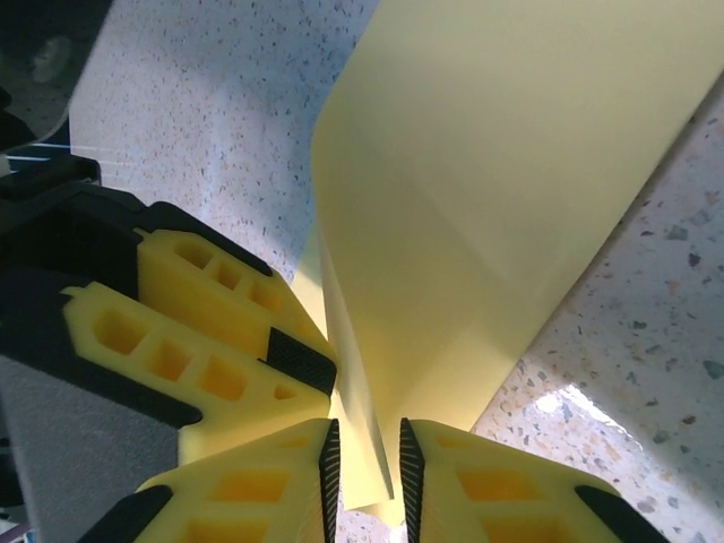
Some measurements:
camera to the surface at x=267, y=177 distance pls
19.6 centimetres.
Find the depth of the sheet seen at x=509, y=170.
11.0 centimetres.
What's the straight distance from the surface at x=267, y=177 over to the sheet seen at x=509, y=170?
11.8 centimetres.
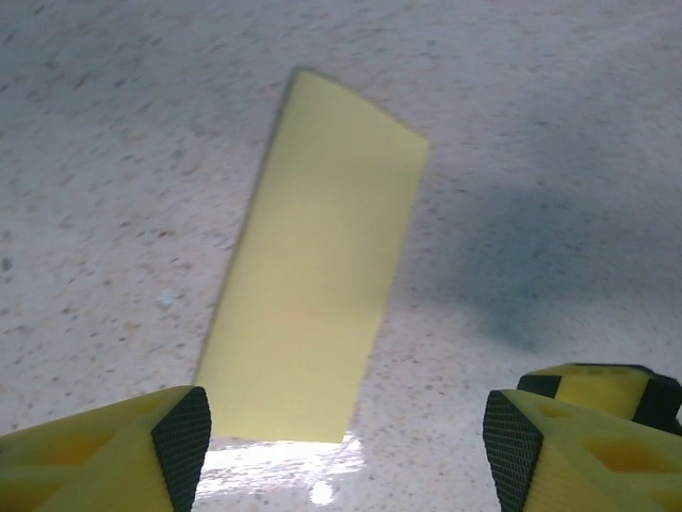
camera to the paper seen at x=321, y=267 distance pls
23.3 centimetres.
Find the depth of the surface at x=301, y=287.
22.8 centimetres.
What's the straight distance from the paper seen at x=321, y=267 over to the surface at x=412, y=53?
14.4 centimetres.
